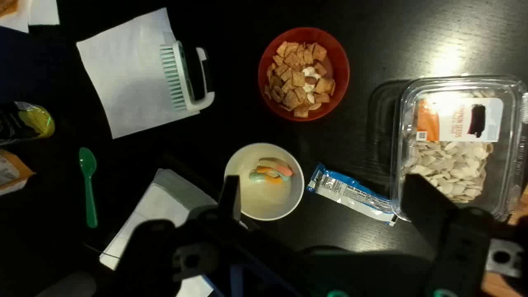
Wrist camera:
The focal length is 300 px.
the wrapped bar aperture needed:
3.9 cm
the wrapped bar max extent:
13.1 cm
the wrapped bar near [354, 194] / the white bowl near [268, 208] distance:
13.3 cm
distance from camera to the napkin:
50.3 cm
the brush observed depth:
44.9 cm
